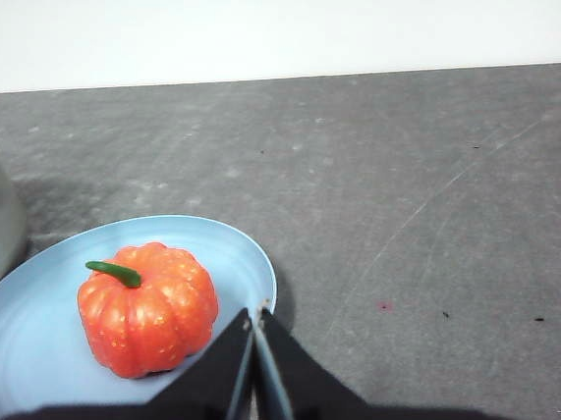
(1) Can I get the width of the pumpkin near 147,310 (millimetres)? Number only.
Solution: 74
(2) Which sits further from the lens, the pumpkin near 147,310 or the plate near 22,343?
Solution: plate
